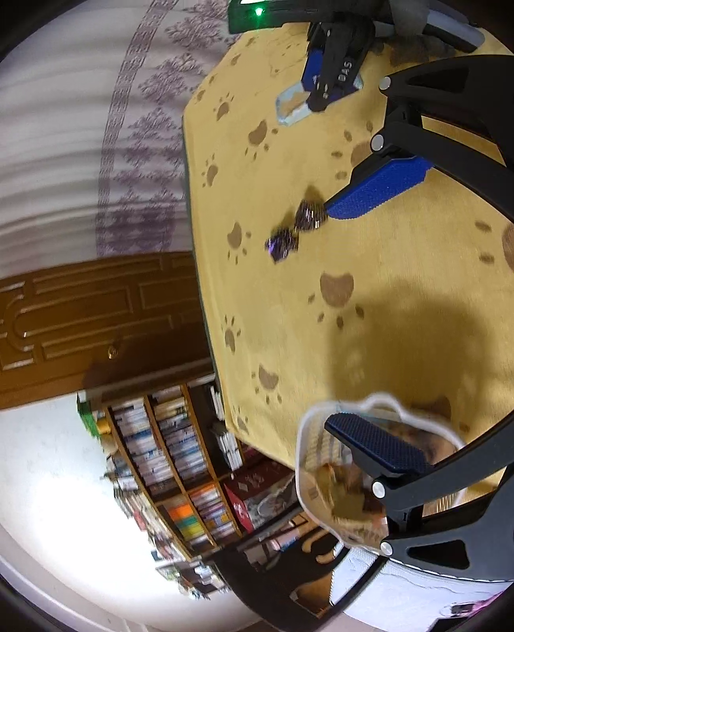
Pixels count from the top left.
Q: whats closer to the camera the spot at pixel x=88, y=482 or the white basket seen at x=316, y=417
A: The white basket seen at x=316, y=417.
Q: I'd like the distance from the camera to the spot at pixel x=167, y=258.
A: About 1.593 metres.
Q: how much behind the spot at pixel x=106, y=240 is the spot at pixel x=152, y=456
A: About 0.228 metres.
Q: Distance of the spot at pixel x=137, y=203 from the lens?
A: About 0.963 metres.
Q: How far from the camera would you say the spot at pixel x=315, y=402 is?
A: About 0.287 metres.
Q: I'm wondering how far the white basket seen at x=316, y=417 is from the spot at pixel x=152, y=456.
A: About 1.538 metres.
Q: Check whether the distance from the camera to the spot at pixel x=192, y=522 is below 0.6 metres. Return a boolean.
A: False
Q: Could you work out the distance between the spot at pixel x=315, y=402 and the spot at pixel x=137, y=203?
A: About 1.144 metres.
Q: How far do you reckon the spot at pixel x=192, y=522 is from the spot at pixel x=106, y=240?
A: About 2.110 metres.
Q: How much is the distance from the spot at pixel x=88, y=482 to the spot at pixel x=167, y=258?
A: About 1.775 metres.
